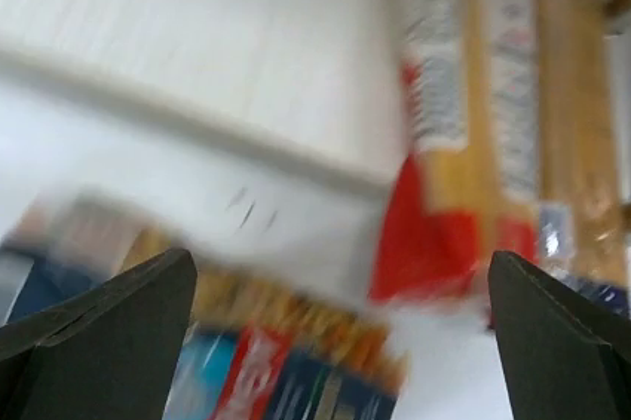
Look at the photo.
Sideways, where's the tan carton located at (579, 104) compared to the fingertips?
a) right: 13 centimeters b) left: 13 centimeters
a
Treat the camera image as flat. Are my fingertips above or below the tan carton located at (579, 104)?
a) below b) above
a
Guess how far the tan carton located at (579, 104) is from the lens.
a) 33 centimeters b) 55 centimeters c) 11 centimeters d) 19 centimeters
a
